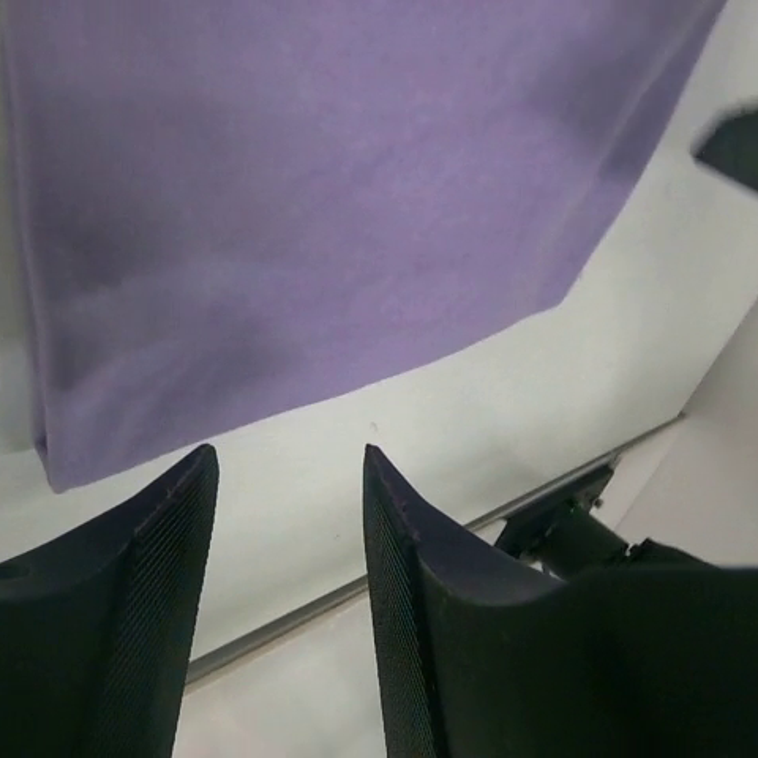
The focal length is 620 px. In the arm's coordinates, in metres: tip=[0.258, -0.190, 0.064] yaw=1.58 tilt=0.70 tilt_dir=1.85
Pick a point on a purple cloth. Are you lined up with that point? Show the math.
Purple cloth: pixel (288, 201)
Going straight down, the gripper lands at: (174, 347)
Error right in the picture ≈ 0.040 m
Error up in the picture ≈ 0.035 m
Picture right, in the arm's axes = (cos(yaw), sin(yaw)) = (cos(1.58), sin(1.58)) = (-0.009, 1.000)
Picture up, in the arm's axes = (-sin(yaw), cos(yaw)) = (-1.000, -0.009)
Move = error right · picture right + error up · picture up = 0.040 · (-0.009, 1.000) + 0.035 · (-1.000, -0.009) = (-0.035, 0.040) m
Target = tip + move = (0.258, -0.190) + (-0.035, 0.040) = (0.223, -0.150) m
Distance to move = √((-0.035)² + 0.040²) = 0.053 m
Lined up (within 0.02 m)? 0.053 ≥ 0.02, so no
